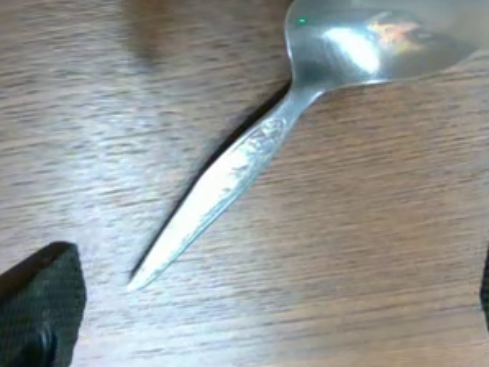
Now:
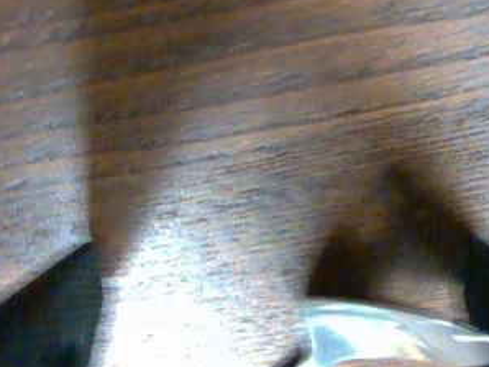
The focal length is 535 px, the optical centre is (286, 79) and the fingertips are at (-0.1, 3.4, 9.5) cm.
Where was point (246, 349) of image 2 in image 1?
[218, 84]
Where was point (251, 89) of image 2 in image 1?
out of view
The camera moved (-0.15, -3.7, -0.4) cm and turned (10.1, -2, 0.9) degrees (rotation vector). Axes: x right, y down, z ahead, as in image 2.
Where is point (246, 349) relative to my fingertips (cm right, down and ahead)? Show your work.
Match in image 1: (218, 84)
Lens distortion: small
Without the rotation = (218, 84) rotated by (-10.1, 2, -0.9) degrees = (237, 180)
Parallax in y = 180 - 349 = -169 px
Pixels from centre = 180 - 79 = 101 px
Depth = (focal length · move down - pixels from centre · move ahead) / parallax = (535 · (-3.7) - 101 · (-0.4)) / (-169) = (-1979.5 - (-40.4)) / (-169) = -1939.1 / (-169) = 11.5 cm
Right of the camera = (x - centre x) · depth / focal length = (246 - 286) · 11.5 / 535 = -0.9 cm
Down from the camera = (y - centre y) · depth / focal length = (349 - 79) · 11.5 / 535 = 5.8 cm
From the fingertips = (right, down, depth) - fingertips = (-0.9, 5.8, 11.5) - (-0.1, 3.4, 9.5) = (-0.8, 2.4, 2.0) cm
Between the fingers? no
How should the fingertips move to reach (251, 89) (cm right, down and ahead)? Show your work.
Match in image 1: out of view, so can't triangulate
Depth by eye ≈ 7.9 cm
Right of the camera = (x - centre x) · depth / focal length = (251 - 286) · 7.9 / 535 = -0.5 cm
Down from the camera = (y - centre y) · depth / focal length = (89 - 79) · 7.9 / 535 = 0.1 cm
From the fingertips = (right, down, depth) - fingertips = (-0.5, 0.1, 7.9) - (-0.1, 3.4, 9.5) = (-0.4, -3.3, -1.6) cm
Between the fingers? no
